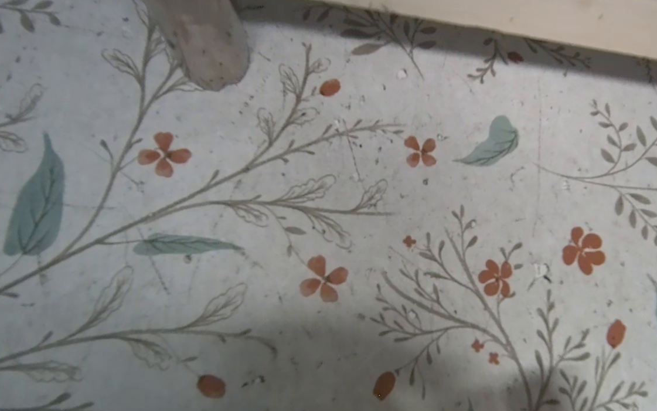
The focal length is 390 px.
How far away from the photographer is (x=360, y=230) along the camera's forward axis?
13.2cm

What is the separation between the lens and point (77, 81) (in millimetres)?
149

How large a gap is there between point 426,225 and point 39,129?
123mm

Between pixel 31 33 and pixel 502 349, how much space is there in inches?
7.06

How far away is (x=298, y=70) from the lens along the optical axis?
0.151 meters

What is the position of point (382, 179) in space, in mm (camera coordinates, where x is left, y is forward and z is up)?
(-20, 137, 8)

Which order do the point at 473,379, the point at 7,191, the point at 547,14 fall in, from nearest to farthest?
the point at 547,14, the point at 473,379, the point at 7,191

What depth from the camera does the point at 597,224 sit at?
131 mm

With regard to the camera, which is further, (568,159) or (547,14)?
(568,159)

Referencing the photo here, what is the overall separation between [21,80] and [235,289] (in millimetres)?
91

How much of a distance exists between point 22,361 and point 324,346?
80 mm

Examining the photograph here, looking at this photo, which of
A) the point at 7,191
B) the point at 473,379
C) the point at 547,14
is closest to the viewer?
the point at 547,14

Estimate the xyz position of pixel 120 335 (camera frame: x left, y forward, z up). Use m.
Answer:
(0.057, 0.123, -0.035)

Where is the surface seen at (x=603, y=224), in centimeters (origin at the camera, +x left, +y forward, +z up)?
(-10.3, 13.1, -0.6)

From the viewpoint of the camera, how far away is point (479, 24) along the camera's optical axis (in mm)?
95

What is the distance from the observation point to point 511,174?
5.42 inches

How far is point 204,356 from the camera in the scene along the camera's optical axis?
0.120 metres

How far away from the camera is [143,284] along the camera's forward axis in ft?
0.418

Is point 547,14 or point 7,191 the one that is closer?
point 547,14

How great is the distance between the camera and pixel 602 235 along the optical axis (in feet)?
0.424

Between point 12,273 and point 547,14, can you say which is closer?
point 547,14

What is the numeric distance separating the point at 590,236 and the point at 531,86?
0.197ft

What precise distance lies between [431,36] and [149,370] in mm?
143
